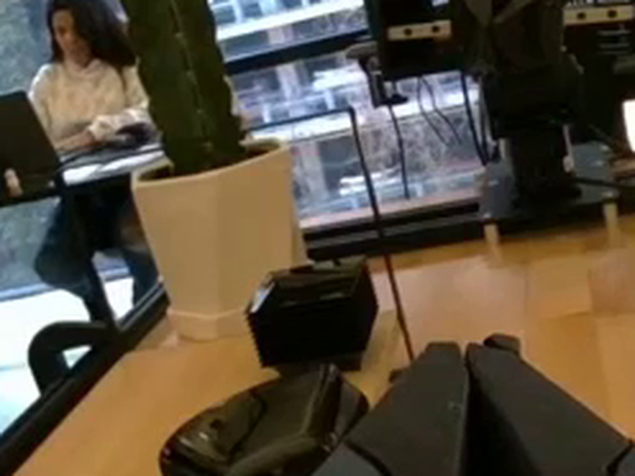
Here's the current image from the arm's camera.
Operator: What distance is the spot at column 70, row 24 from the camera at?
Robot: That's 260.2cm.
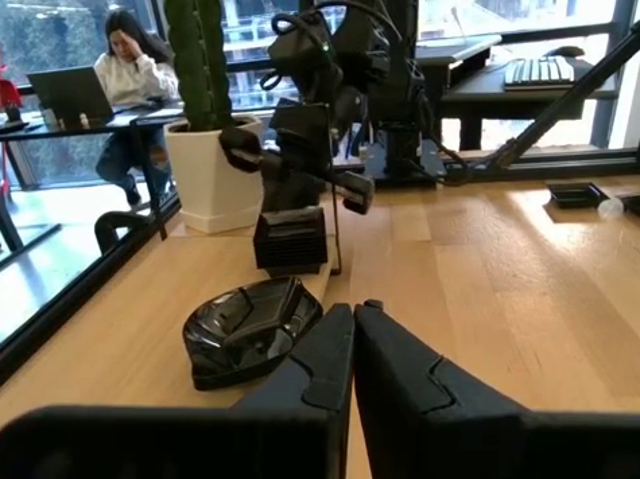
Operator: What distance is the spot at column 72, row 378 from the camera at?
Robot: That's 35.8cm.
